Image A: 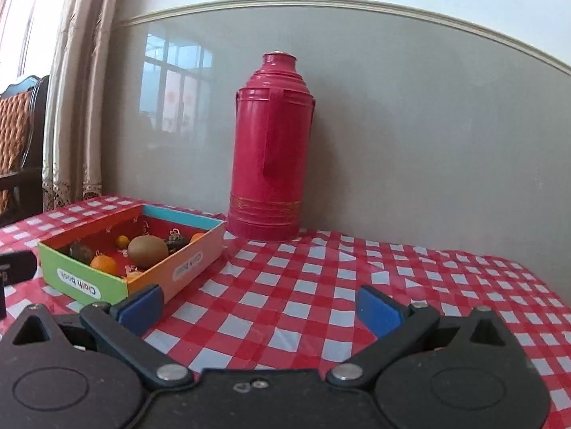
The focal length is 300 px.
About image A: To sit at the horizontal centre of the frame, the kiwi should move right.
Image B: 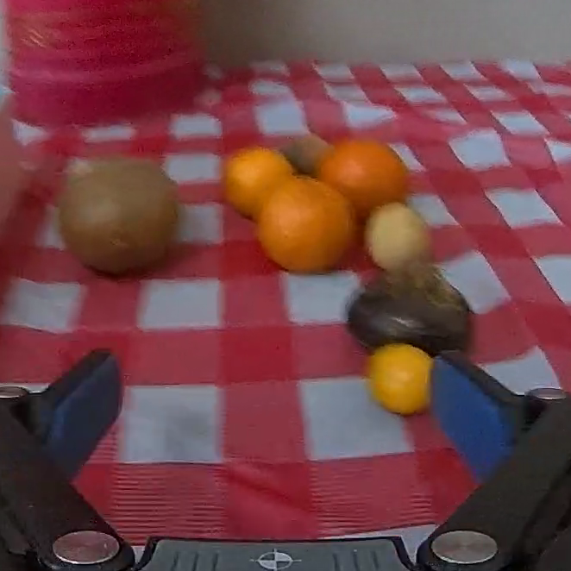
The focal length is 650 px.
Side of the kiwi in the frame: left.
